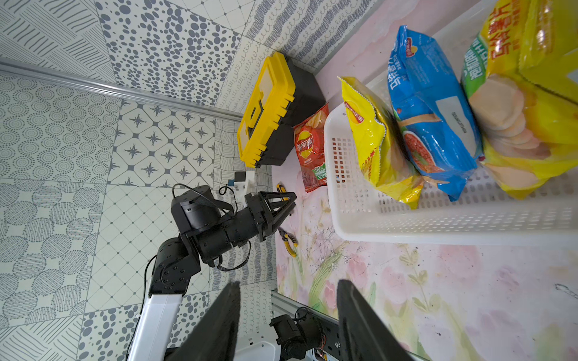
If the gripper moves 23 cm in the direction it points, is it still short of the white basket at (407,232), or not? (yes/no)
No

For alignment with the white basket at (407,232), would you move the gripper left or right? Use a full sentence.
The lateral correction needed for the white basket at (407,232) is to the right.

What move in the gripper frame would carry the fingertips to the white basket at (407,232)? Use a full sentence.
Go 18.5 cm to the right, 12.4 cm down and 18.3 cm forward.

